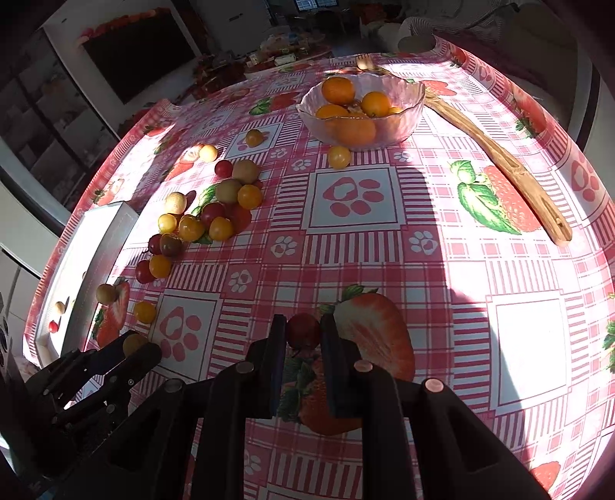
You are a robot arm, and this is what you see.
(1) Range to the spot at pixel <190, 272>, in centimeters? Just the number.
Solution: 18.7
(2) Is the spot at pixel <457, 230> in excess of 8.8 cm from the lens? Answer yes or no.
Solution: Yes
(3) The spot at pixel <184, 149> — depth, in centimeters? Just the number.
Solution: 34.0
